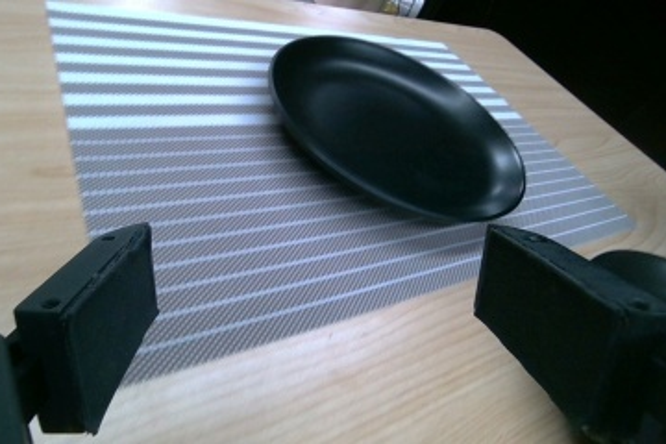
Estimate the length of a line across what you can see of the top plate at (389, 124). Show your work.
Physical size ≈ 20.7 cm
Edge pixels: (272, 60), (521, 199)
Apparent size = sqrt((521 - 272)^2 + (199 - 60)^2) = 285 px
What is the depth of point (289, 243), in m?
0.230
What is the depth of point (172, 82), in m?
0.288
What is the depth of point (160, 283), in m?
0.190
